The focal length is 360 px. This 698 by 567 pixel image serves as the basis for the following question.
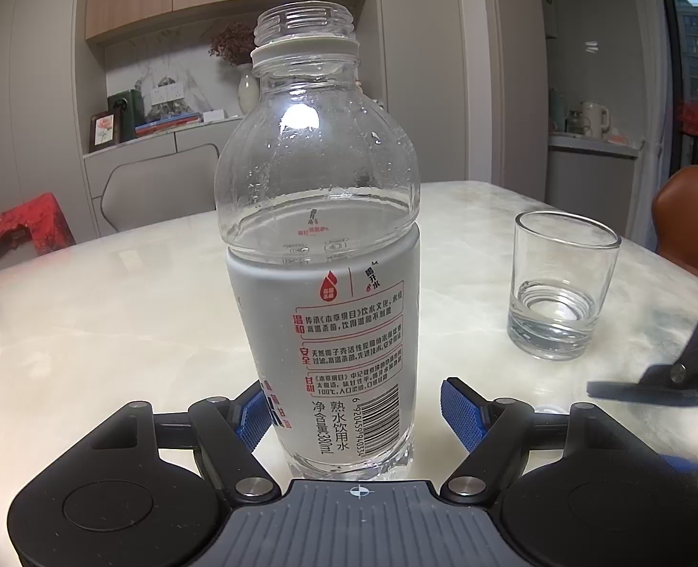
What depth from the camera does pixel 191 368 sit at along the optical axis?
228mm

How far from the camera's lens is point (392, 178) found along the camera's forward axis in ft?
0.269

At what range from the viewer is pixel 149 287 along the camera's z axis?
362mm

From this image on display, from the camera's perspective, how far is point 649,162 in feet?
4.793

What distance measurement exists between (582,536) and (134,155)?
1487 mm

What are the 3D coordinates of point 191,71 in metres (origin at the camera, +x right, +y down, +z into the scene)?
(-0.726, -0.977, 1.330)

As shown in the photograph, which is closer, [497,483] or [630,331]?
[497,483]

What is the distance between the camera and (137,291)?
1.164ft

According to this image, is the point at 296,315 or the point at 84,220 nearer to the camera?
the point at 296,315

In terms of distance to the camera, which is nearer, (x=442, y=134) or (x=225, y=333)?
(x=225, y=333)

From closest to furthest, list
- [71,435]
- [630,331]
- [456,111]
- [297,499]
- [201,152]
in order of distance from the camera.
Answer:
[297,499], [71,435], [630,331], [201,152], [456,111]

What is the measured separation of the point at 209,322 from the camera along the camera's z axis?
28.4 cm

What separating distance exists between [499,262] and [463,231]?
106 mm

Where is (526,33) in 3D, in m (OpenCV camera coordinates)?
(0.693, -1.010, 1.052)

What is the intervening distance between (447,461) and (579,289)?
122mm

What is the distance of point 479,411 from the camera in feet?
0.313

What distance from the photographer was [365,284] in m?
0.082

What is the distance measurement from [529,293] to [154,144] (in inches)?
53.92

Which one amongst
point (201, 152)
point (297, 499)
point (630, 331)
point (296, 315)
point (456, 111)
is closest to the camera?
point (297, 499)

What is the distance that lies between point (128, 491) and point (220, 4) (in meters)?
1.662

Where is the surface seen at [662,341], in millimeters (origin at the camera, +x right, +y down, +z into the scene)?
(247, 43, 201)

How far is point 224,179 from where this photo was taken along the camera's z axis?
0.274ft

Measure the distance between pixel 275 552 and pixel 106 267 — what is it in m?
0.531
